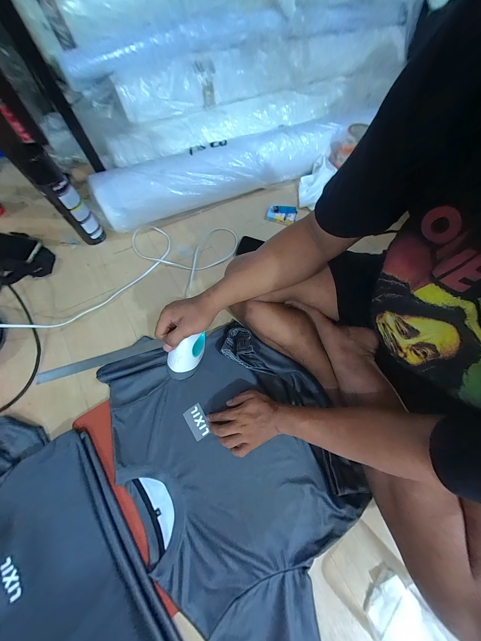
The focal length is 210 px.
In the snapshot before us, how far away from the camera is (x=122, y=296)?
55.9 cm

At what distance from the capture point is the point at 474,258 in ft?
0.625

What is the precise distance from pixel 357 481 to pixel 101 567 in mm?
510

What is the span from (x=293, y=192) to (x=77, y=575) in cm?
113.9

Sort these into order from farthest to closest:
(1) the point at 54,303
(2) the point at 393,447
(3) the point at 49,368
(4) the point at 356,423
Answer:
(1) the point at 54,303, (3) the point at 49,368, (4) the point at 356,423, (2) the point at 393,447

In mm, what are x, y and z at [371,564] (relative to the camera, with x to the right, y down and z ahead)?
(247, 461, 396)

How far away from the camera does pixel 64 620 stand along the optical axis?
35.4cm

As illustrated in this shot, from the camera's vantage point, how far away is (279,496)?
1.365ft

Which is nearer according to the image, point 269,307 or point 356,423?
point 356,423

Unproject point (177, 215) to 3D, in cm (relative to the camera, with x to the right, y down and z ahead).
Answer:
(-19.8, -33.2, 66.5)

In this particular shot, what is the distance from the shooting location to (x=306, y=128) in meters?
0.714

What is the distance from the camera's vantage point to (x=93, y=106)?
578mm

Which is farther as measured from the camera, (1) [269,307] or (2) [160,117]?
(2) [160,117]

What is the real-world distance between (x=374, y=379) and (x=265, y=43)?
0.985m

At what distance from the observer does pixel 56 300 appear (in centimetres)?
56.0

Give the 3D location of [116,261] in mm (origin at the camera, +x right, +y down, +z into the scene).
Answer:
(-364, -173, 614)

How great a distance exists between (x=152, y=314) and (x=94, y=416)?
10.14 inches

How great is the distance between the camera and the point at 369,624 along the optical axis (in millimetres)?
365

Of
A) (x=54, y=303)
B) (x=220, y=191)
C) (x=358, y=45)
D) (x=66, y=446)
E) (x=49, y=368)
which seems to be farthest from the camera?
(x=358, y=45)

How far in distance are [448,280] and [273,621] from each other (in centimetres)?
58.9

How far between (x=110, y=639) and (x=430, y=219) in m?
0.768

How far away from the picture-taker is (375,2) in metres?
0.741

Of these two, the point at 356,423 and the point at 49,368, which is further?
the point at 49,368
